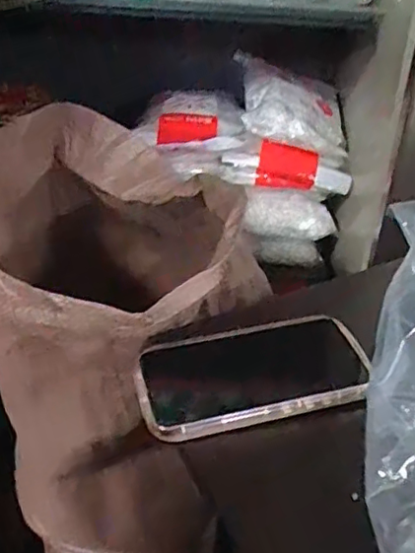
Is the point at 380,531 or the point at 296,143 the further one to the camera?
the point at 296,143

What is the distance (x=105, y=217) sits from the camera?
0.807m

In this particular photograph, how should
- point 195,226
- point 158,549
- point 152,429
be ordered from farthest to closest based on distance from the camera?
point 195,226
point 158,549
point 152,429

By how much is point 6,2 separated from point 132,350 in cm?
48.4

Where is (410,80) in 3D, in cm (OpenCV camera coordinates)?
(22.4, -21.6, 65.0)

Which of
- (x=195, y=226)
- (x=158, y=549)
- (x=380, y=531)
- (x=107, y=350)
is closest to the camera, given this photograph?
(x=380, y=531)

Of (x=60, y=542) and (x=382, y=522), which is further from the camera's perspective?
(x=60, y=542)

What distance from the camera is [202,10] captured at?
0.778 meters

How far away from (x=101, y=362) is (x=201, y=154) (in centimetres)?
47.1

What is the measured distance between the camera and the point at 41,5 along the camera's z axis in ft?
2.410

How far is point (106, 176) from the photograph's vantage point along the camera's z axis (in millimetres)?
710

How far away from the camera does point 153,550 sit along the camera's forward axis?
0.692 m

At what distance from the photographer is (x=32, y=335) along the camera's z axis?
498mm

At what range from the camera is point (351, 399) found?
406mm

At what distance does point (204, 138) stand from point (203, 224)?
0.598 ft

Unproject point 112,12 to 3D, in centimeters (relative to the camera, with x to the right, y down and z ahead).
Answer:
(-11.2, -31.4, 69.7)

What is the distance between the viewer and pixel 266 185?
940 mm

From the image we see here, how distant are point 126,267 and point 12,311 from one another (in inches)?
15.70

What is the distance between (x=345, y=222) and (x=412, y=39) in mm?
364

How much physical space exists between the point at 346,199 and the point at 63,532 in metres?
0.611

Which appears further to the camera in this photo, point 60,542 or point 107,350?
point 60,542

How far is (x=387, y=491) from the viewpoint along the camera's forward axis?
340 mm

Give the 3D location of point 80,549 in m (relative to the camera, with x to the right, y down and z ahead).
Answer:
(-0.154, 0.329, 0.752)
